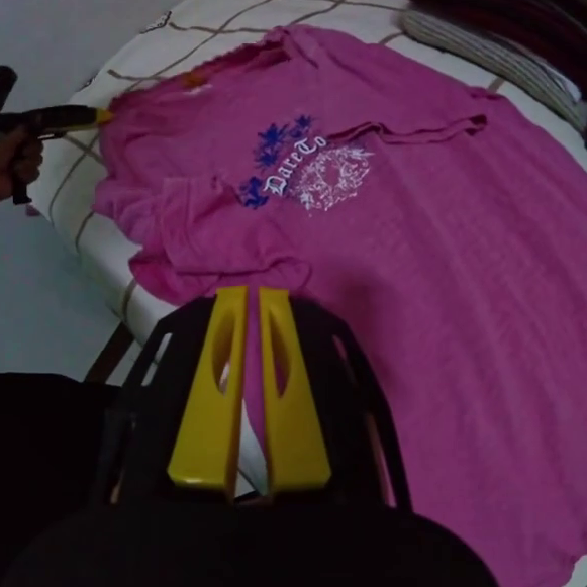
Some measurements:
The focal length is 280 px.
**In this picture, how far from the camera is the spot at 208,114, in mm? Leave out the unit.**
453

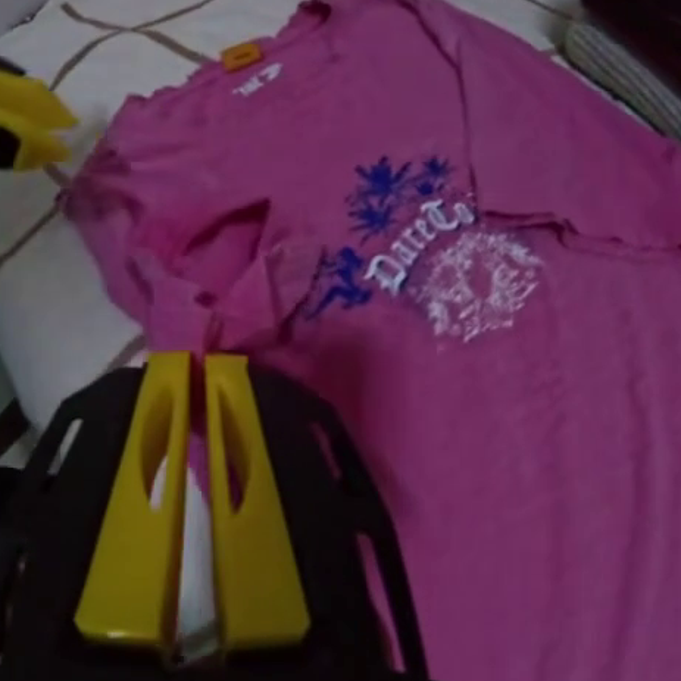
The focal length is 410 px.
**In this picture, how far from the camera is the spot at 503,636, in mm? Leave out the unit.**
258

